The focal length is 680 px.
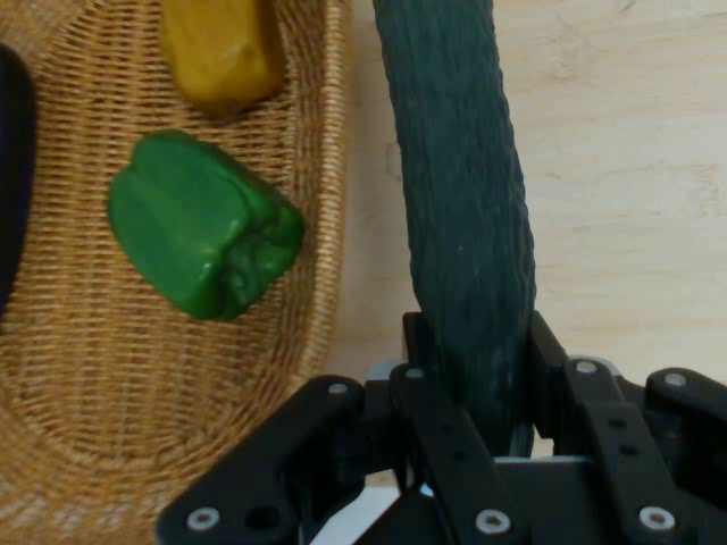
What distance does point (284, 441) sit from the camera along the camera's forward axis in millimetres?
125

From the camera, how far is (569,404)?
5.46 inches

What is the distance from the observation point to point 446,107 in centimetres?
16.6

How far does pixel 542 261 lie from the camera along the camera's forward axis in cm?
32.0

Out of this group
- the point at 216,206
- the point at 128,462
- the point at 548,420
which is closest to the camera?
the point at 548,420

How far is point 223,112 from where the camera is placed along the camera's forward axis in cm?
35.3

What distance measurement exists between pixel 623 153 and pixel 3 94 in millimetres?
316

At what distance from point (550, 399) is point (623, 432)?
1.60 inches

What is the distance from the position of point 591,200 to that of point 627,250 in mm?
28

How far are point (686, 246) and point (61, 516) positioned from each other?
1.055 ft

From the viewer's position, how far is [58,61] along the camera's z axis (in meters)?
0.398

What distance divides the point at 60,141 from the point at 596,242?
11.62 inches

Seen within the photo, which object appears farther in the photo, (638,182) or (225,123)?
(225,123)

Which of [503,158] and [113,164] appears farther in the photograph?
[113,164]

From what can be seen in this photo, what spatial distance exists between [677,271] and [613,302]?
0.030 meters

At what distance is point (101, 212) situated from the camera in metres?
0.380

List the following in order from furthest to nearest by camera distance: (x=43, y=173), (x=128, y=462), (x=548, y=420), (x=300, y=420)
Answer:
(x=43, y=173), (x=128, y=462), (x=548, y=420), (x=300, y=420)

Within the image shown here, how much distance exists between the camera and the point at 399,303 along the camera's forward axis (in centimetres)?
33.1

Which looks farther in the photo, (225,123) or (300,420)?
(225,123)

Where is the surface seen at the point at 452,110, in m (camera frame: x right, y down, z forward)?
(0.021, -0.039, 0.166)

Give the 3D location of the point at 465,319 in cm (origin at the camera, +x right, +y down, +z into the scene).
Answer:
(2.5, 1.2, 16.7)

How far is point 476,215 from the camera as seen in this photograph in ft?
0.544

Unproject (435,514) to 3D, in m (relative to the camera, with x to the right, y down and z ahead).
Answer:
(0.011, 0.037, 0.104)
